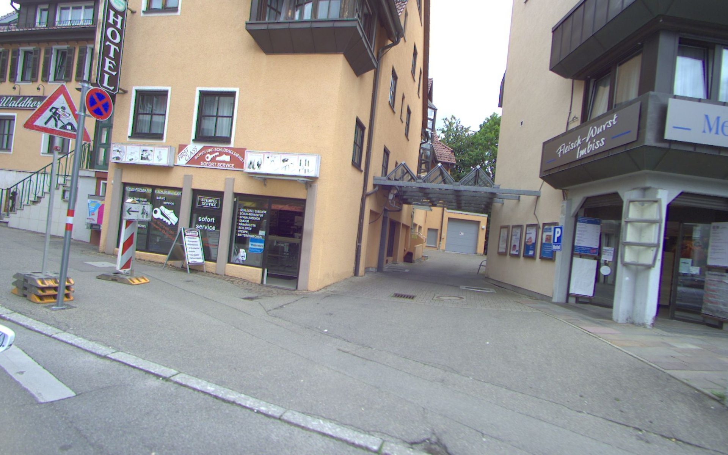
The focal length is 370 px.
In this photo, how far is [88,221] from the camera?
37.9 ft

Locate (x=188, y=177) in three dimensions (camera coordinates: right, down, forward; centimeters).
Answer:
(-458, -150, 966)

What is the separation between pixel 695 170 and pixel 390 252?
11.8m

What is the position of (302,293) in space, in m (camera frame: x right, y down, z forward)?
(-1.43, 1.20, 8.38)

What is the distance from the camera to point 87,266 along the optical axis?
8.06m

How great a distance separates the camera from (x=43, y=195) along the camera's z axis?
15041mm

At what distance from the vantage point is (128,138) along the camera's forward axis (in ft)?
33.5

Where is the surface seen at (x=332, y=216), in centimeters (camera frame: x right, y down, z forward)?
(-81, -49, 920)

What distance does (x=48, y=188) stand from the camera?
15.0 metres

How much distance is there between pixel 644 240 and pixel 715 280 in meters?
2.06

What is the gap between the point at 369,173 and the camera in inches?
459

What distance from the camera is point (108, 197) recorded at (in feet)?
33.9

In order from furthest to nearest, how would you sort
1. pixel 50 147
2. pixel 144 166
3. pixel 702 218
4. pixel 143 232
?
pixel 50 147 → pixel 143 232 → pixel 144 166 → pixel 702 218

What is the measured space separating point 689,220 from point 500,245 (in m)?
5.62

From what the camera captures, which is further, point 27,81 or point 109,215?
point 27,81

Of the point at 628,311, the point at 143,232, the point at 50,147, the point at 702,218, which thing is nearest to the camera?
the point at 628,311

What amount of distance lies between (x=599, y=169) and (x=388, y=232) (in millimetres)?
8431

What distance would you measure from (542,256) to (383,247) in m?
6.11

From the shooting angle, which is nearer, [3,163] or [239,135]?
[239,135]

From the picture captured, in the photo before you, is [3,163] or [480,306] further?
[3,163]

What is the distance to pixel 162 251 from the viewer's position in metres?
9.97

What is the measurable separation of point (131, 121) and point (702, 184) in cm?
1318

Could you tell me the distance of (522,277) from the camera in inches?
449
